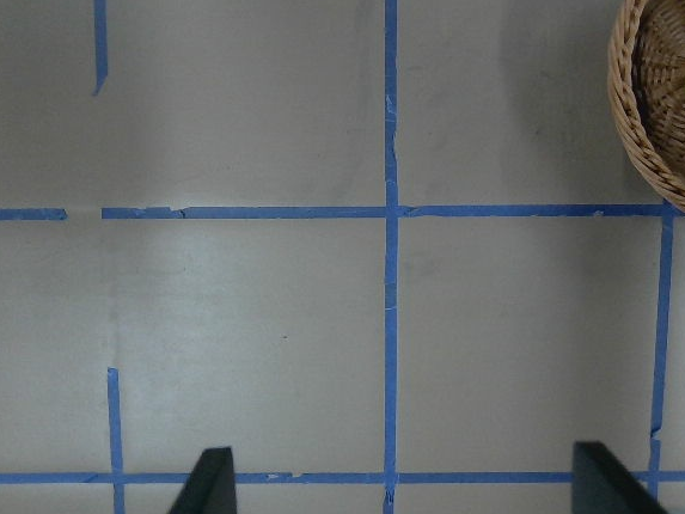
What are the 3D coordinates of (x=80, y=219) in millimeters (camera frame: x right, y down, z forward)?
(-225, -32, 483)

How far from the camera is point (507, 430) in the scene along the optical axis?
19.33 inches

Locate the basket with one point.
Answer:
(642, 124)

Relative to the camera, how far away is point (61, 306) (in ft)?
1.61

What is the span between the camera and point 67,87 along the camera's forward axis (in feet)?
1.55

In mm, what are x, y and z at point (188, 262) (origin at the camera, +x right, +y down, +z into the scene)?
(-133, 5, 484)

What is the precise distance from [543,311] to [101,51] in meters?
0.44

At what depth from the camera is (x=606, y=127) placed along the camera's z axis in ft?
1.51

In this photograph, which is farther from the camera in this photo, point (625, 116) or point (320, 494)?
point (320, 494)

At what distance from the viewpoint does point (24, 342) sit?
49.6cm

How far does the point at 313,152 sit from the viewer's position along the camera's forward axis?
0.47 meters

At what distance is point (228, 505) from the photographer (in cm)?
14.0

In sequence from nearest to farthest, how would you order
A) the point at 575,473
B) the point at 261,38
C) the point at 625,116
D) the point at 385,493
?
the point at 575,473, the point at 625,116, the point at 261,38, the point at 385,493

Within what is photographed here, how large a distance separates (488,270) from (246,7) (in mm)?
301

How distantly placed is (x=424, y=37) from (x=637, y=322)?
1.009 ft

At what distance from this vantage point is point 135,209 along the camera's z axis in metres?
0.48

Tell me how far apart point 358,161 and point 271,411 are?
0.23 metres

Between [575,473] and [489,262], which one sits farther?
[489,262]
